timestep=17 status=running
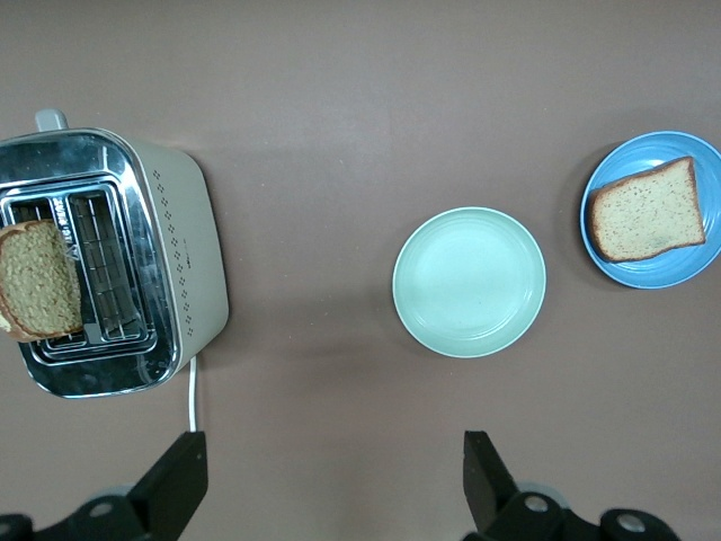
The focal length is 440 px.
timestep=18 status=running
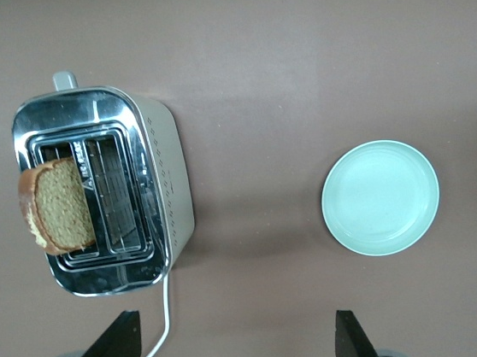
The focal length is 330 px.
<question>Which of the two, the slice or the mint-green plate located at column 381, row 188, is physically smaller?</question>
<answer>slice</answer>
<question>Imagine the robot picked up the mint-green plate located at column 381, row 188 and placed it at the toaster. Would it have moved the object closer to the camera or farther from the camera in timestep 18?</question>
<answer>closer</answer>
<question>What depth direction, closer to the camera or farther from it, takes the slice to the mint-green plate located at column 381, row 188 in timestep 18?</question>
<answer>farther</answer>
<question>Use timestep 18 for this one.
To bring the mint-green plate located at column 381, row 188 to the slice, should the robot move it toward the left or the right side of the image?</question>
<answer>left</answer>
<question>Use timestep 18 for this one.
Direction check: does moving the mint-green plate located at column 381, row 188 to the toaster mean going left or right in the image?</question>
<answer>left</answer>
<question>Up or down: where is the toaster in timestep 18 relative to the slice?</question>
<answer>up</answer>
